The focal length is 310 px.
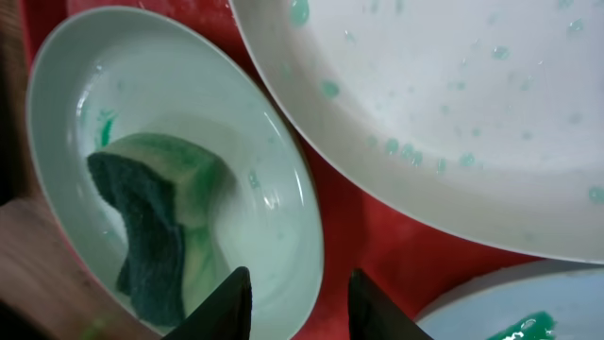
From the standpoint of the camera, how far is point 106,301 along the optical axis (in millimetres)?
255

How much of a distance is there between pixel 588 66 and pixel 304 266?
0.125 metres

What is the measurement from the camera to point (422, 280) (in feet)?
0.429

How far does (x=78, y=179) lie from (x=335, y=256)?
17.3 centimetres

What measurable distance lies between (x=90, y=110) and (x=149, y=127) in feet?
0.146

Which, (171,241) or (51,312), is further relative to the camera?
(51,312)

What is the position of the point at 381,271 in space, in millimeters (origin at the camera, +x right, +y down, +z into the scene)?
(37, 46, 137)

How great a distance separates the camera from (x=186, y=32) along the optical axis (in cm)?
12.3

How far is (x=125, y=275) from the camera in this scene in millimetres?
162

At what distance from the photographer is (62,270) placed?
267 millimetres

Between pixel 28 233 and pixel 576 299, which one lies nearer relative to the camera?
pixel 576 299

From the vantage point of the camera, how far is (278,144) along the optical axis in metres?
0.132

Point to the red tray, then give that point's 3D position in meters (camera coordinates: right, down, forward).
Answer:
(396, 235), at (0.041, 0.028, 0.128)

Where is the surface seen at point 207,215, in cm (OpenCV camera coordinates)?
(-4.9, 2.5, 16.2)

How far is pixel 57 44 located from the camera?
14.6 cm

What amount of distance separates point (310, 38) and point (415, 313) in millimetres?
126

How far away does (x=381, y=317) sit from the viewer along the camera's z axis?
6.3cm

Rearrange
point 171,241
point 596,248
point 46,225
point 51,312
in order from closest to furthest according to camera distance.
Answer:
point 596,248 → point 171,241 → point 46,225 → point 51,312

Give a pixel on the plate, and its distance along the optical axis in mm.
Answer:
(142, 94), 156 mm
